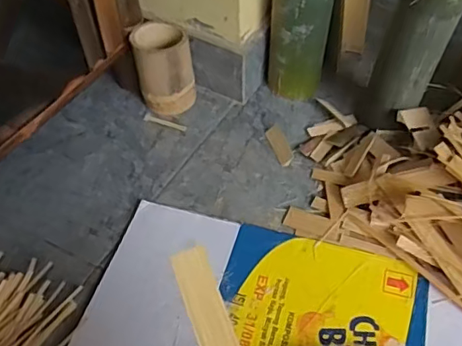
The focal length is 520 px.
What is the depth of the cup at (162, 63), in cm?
82.3
